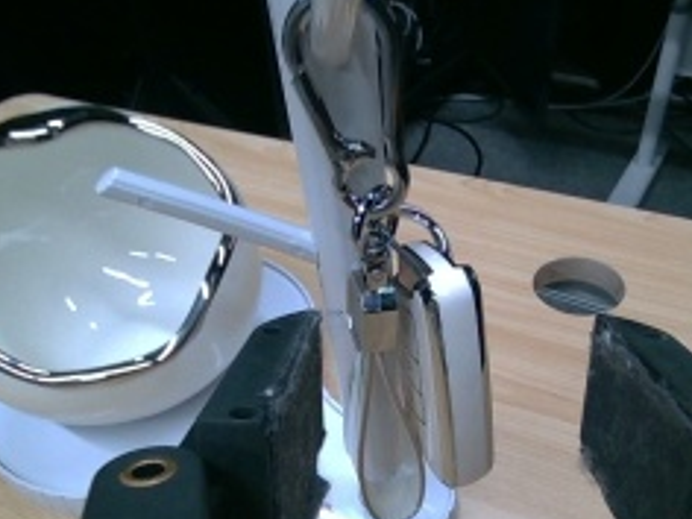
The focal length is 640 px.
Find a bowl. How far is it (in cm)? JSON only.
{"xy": [86, 297], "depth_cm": 30.4}
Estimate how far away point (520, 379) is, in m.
0.307
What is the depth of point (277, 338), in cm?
9.4
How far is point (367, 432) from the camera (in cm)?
17.7
